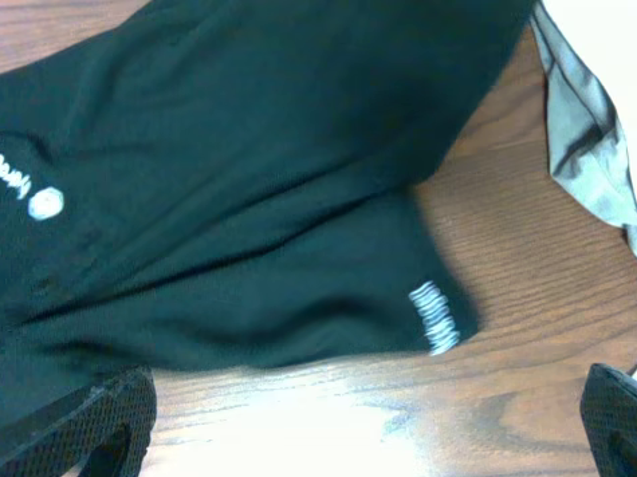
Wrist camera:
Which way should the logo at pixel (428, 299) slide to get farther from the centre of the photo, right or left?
Right

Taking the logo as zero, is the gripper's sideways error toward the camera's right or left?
Left

